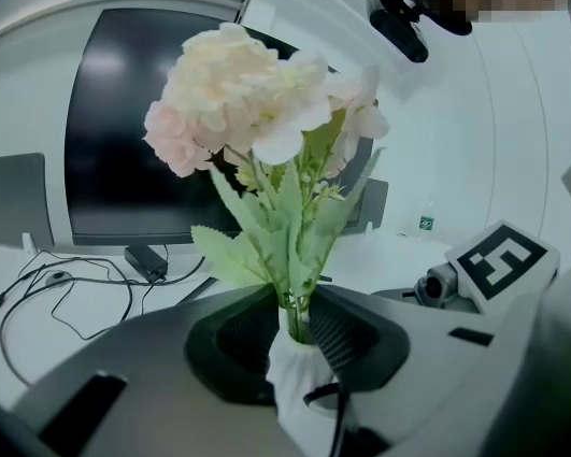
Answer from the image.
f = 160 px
### Camera-to-spot at column 423, row 268 range in cm?
Roughly 41.2 cm.

### In terms of distance from the camera, by what margin does the spot at column 384, row 223 exceed the spot at column 346, row 189 in cm?
Roughly 48.3 cm.

### Give me the range from the camera to the spot at column 166, row 172. I need it in cm.
Roughly 18.7 cm.

### Quick one: depth of the spot at column 388, row 240 in cm?
Roughly 62.6 cm.

### What distance separates the spot at column 388, row 240 from the spot at column 384, row 223 in cm?
Roughly 25.9 cm.

### Say which is nearer to the lens: the spot at column 270, row 300 or the spot at column 379, row 175.
The spot at column 270, row 300.

### I'm wondering how far the spot at column 346, row 189 is from the spot at column 379, row 175. I need it in cm.
Roughly 52.3 cm.

### Find the distance between the spot at column 423, row 268 and the spot at column 166, row 172. I need it in cm.
Roughly 66.6 cm.

